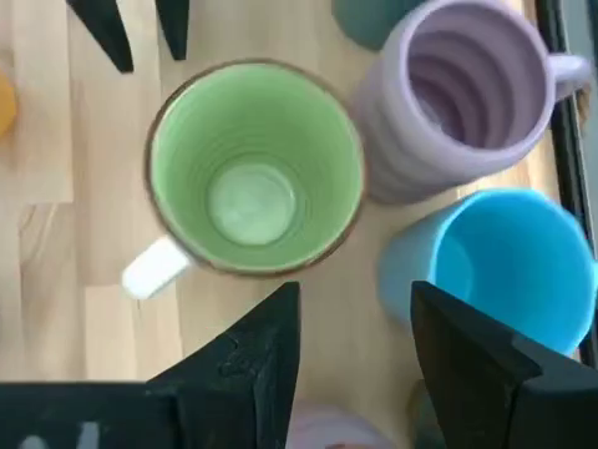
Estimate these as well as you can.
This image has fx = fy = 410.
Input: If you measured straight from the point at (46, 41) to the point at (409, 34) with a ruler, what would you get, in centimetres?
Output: 37.4
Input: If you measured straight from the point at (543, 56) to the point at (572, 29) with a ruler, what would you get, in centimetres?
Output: 176.8
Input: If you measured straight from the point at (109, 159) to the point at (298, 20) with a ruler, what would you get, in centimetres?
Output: 22.7
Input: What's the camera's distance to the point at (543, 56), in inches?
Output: 7.3
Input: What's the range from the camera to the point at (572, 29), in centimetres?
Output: 151.5
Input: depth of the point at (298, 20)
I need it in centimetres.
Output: 28.3
